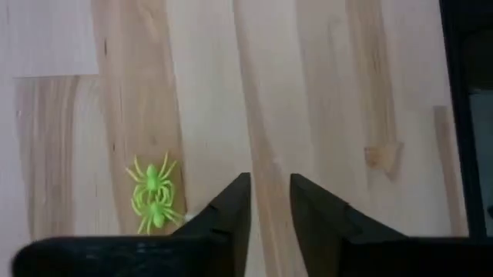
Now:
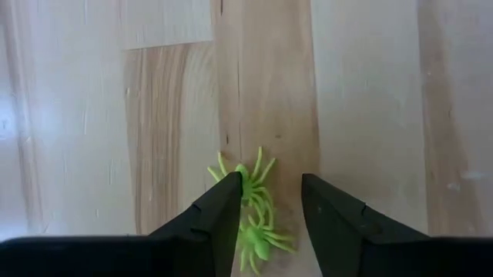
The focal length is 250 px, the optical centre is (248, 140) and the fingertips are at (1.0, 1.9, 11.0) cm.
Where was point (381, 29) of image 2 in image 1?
[219, 72]
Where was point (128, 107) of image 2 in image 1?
[19, 125]
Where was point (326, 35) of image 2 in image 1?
[183, 75]
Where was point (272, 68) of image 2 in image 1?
[146, 96]
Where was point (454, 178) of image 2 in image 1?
[268, 163]
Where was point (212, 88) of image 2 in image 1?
[100, 109]
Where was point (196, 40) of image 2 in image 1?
[84, 73]
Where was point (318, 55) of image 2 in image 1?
[179, 87]
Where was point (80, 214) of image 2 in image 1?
out of view
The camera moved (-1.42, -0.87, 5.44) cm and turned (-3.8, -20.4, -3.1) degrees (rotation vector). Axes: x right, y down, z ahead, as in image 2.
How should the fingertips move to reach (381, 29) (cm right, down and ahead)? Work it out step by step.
Same point in image 1: (219, 72)
Lens distortion: small
Corrected for the turn = (219, 72) rotated by (3.8, 20.4, 3.1) degrees = (314, 53)
Parallax in x = 314 - 381 = -67 px
Pixels from centre = 314 - 248 = 66 px
Depth = (focal length * move right - pixels from centre * move ahead) / parallax = (250 * (-1.42) - 66 * 5.44) / (-67) = (-355 - 359.04) / (-67) = -714.04 / (-67) = 10.7 cm
Right of the camera = (x - centre x) * depth / focal length = (381 - 248) * 10.7 / 250 = 5.7 cm
Down from the camera = (y - centre y) * depth / focal length = (29 - 140) * 10.7 / 250 = -4.8 cm
From the fingertips = (right, down, depth) - fingertips = (5.7, -4.8, 10.7) - (1.0, 1.9, 11.0) = (4.7, -6.7, -0.3) cm
If I closed now, would that point be between the fingertips? no
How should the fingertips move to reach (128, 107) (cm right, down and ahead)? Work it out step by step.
Same point in image 1: (19, 125)
Lens distortion: small, but the point shifts too little to triangulate reliably
Depth by eye ≈ 11.4 cm
Right of the camera = (x - centre x) * depth / focal length = (128 - 248) * 11.4 / 250 = -5.5 cm
Down from the camera = (y - centre y) * depth / focal length = (107 - 140) * 11.4 / 250 = -1.5 cm
From the fingertips = (right, down, depth) - fingertips = (-5.5, -1.5, 11.4) - (1.0, 1.9, 11.0) = (-6.5, -3.4, 0.4) cm
If I closed now, would that point be between the fingertips? no
